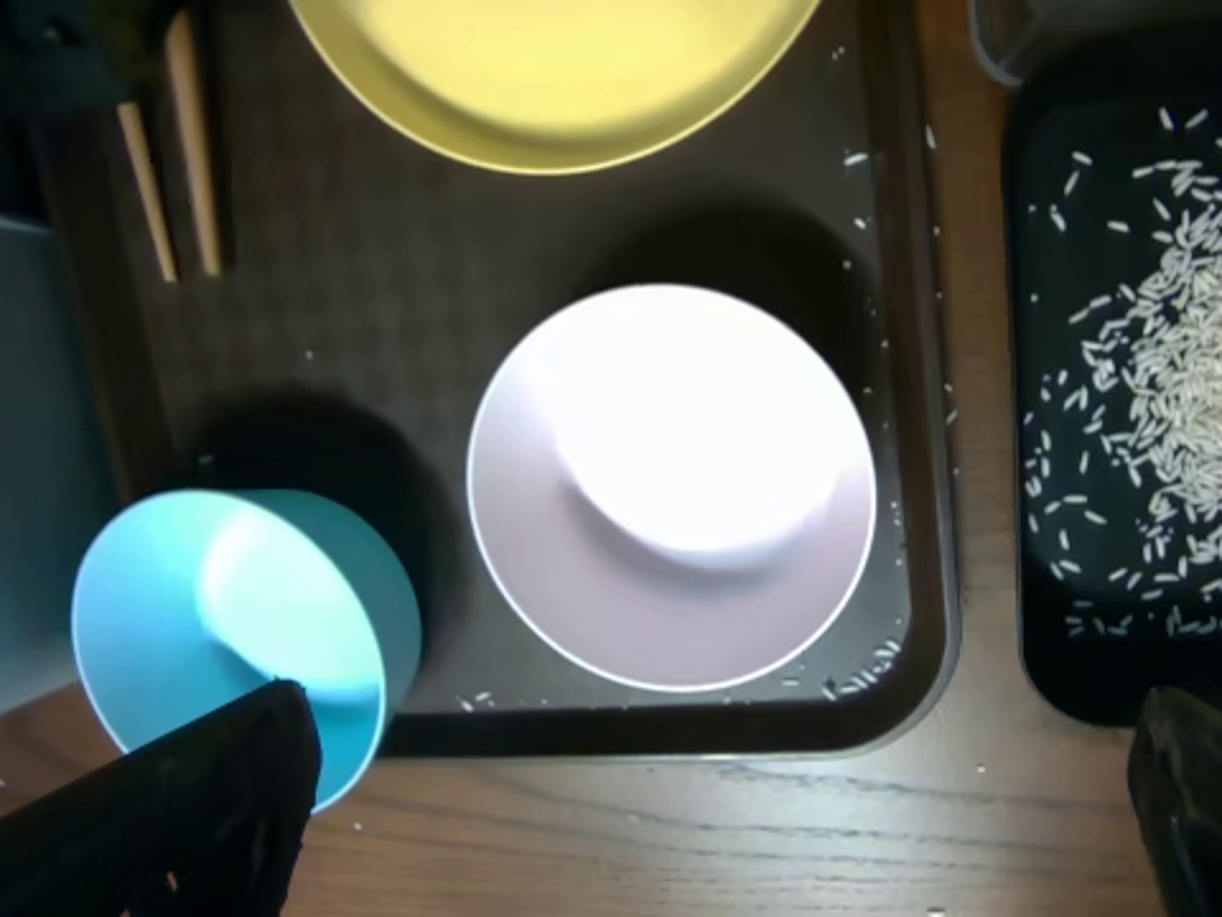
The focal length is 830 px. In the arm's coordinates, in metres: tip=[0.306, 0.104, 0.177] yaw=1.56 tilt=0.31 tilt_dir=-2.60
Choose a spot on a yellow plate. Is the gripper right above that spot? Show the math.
Yellow plate: at (543, 87)
Going straight down, the gripper lands at: (807, 476)
Error right in the image ≈ -0.086 m
Error up in the image ≈ 0.122 m
Image right, in the arm's axes = (cos(yaw), sin(yaw)) = (cos(1.56), sin(1.56)) = (0.011, 1.000)
Image up, in the arm's axes = (-sin(yaw), cos(yaw)) = (-1.000, 0.011)
Move = error right × image right + error up × image up = -0.086 × (0.011, 1.000) + 0.122 × (-1.000, 0.011) = (-0.123, -0.085) m
Goal = tip + move = (0.306, 0.104) + (-0.123, -0.085) = (0.183, 0.019) m
Distance to move = √((-0.123)² + (-0.085)²) = 0.150 m
Lined up (within 0.02 m)? 0.150 ≥ 0.02, so no
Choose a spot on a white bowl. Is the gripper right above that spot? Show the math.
White bowl: at (673, 459)
Going straight down, the gripper lands at: (807, 476)
Error right in the image ≈ -0.045 m
Error up in the image ≈ 0.003 m
Image right, in the arm's axes = (cos(yaw), sin(yaw)) = (cos(1.56), sin(1.56)) = (0.011, 1.000)
Image up, in the arm's axes = (-sin(yaw), cos(yaw)) = (-1.000, 0.011)
Move = error right × image right + error up × image up = -0.045 × (0.011, 1.000) + 0.003 × (-1.000, 0.011) = (-0.003, -0.045) m
Goal = tip + move = (0.306, 0.104) + (-0.003, -0.045) = (0.303, 0.059) m
Distance to move = √((-0.003)² + (-0.045)²) = 0.045 m
Lined up (within 0.02 m)? 0.045 ≥ 0.02, so no
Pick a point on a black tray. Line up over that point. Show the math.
Black tray: at (294, 373)
Going straight down, the gripper lands at: (807, 476)
Error right in the image ≈ -0.188 m
Error up in the image ≈ 0.030 m
Image right, in the arm's axes = (cos(yaw), sin(yaw)) = (cos(1.56), sin(1.56)) = (0.011, 1.000)
Image up, in the arm's axes = (-sin(yaw), cos(yaw)) = (-1.000, 0.011)
Move = error right × image right + error up × image up = -0.188 × (0.011, 1.000) + 0.030 × (-1.000, 0.011) = (-0.032, -0.188) m
Goal = tip + move = (0.306, 0.104) + (-0.032, -0.188) = (0.274, -0.084) m
Distance to move = √((-0.032)² + (-0.188)²) = 0.191 m
Lined up already (within 0.02 m)? 0.191 ≥ 0.02, so no
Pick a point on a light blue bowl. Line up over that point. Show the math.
Light blue bowl: at (164, 673)
Going straight down, the gripper lands at: (807, 476)
Error right in the image ≈ -0.238 m
Error up in the image ≈ -0.082 m
Image right, in the arm's axes = (cos(yaw), sin(yaw)) = (cos(1.56), sin(1.56)) = (0.011, 1.000)
Image up, in the arm's axes = (-sin(yaw), cos(yaw)) = (-1.000, 0.011)
Move = error right × image right + error up × image up = -0.238 × (0.011, 1.000) + (-0.082) × (-1.000, 0.011) = (0.079, -0.239) m
Goal = tip + move = (0.306, 0.104) + (0.079, -0.239) = (0.385, -0.135) m
Distance to move = √(0.079² + (-0.239)²) = 0.252 m
Lined up already (within 0.02 m)? 0.252 ≥ 0.02, so no
